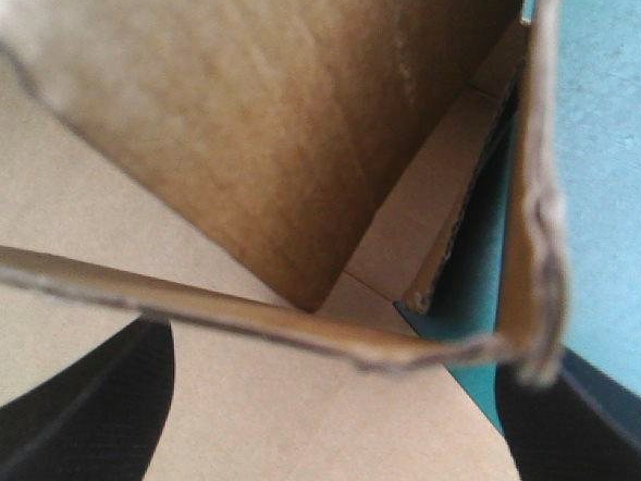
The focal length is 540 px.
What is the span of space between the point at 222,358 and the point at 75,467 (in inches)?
6.89

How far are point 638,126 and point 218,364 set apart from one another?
0.677 ft

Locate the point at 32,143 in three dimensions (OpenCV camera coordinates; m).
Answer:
(-0.163, -0.055, 0.307)

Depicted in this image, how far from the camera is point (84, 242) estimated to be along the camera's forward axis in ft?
0.941

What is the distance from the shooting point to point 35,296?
0.293m

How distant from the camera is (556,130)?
22.0cm

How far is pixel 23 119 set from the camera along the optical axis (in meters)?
0.310

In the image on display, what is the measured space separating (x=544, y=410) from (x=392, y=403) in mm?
135

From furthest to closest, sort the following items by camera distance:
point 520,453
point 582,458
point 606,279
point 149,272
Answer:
point 149,272 > point 606,279 > point 520,453 > point 582,458

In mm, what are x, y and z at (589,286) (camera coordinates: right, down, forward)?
(105, 18, 211)

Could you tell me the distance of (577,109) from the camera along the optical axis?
8.62 inches

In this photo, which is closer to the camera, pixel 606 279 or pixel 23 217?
pixel 606 279

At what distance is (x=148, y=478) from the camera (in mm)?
258

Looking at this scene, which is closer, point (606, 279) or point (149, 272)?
point (606, 279)

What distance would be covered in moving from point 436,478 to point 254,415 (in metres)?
0.082

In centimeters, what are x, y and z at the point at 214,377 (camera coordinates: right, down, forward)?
(-4.9, 6.3, 25.5)

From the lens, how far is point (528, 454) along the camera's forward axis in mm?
107

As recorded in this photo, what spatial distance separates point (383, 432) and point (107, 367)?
0.159 metres

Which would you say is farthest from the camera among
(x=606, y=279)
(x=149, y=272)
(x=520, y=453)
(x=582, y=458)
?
(x=149, y=272)

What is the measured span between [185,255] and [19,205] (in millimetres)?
110

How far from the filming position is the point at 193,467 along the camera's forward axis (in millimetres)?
252

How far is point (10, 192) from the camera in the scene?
1.003 ft

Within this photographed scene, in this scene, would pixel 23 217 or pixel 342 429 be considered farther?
pixel 23 217
